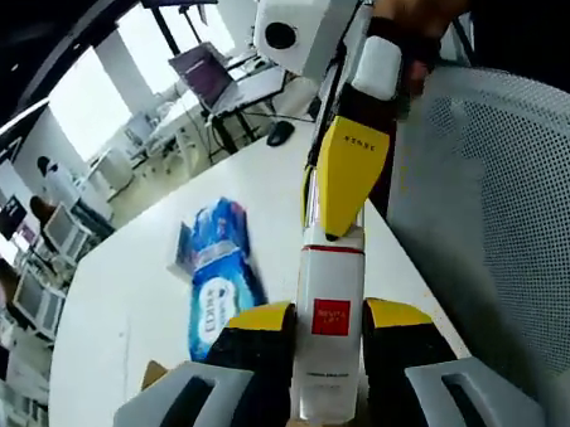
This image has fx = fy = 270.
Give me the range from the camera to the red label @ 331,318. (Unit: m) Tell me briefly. Around 0.10 metres.
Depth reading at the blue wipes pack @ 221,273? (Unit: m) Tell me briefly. It's 0.41 metres away.
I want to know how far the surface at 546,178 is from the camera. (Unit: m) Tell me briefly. It's roughly 0.13 metres from the lens.
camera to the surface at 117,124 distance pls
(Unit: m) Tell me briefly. Approximately 4.17 metres.
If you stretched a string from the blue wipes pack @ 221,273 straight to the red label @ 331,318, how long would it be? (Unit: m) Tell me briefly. It comes to 0.33 metres.
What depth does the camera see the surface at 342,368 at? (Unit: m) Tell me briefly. The depth is 0.09 metres.
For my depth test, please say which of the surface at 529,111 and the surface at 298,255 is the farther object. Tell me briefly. That would be the surface at 298,255.
